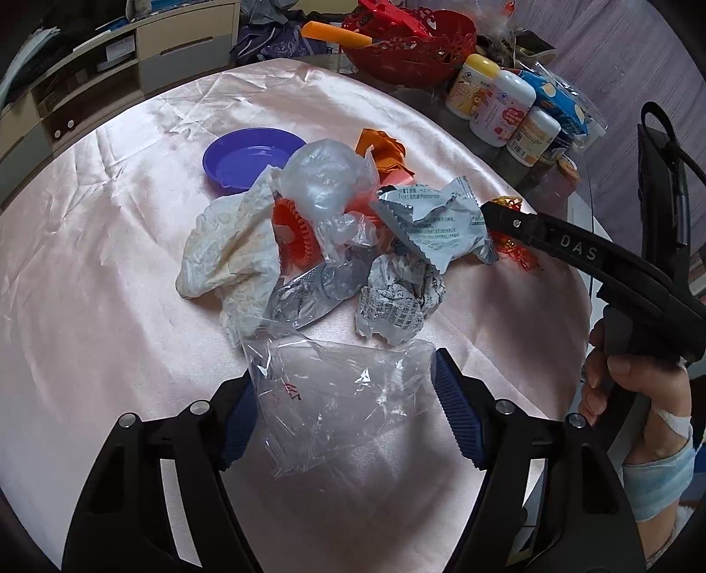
### I'd like the distance from the camera to the silver foil wrapper at (x=437, y=225). Answer in a sentence.
The depth is 132mm.

### How far is the white tissue at (x=230, y=256) away from the purple dish at (x=252, y=159)? Answer in a sentence.
It's about 118mm.

### Roughly how far is the silver foil wrapper at (x=437, y=225) from the point at (x=294, y=396) in the actual scene? Answer in a sentence.
My estimate is 108mm.

### Give me the range from the camera to the purple dish at (x=252, y=159). Answer in a sentence.
Its depth is about 179mm.

### With the point at (x=294, y=396) as zero, what's the depth of the point at (x=580, y=340)? Answer in a sentence.
It's 60mm deeper.

